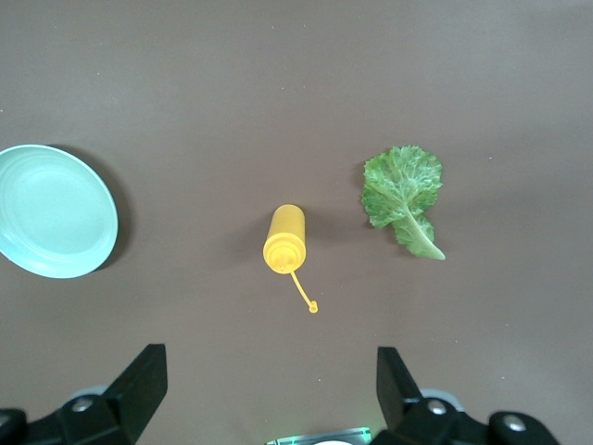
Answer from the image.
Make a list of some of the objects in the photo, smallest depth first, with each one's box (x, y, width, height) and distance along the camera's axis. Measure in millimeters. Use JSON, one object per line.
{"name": "yellow squeeze bottle", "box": [263, 204, 55, 109], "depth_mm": 385}
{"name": "green lettuce leaf", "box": [361, 146, 84, 114], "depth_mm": 494}
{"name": "light turquoise plate", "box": [0, 145, 118, 133], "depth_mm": 528}

